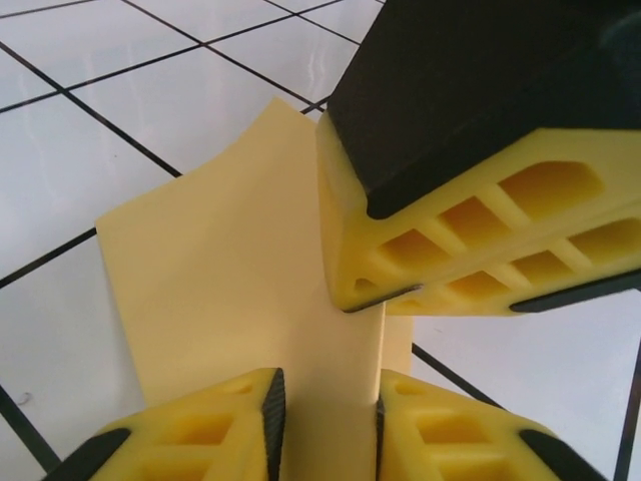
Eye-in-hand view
Question: the sheet near (220,281) or the counter near (150,110) nearer to camera
Answer: the sheet

Question: For this image, is the camera closer to the surface at (344,127) or not, when compared with the surface at (167,126)?
Answer: yep

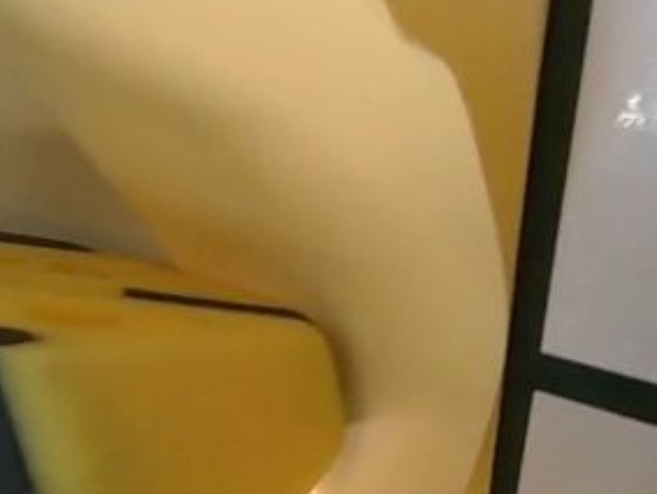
Question: the surface at (54,216) or the paper near (270,105) nearer to camera
Answer: the paper near (270,105)

Question: For this image, is the camera closer to the surface at (10,172) or not, when compared with the surface at (458,202)?
Answer: nope

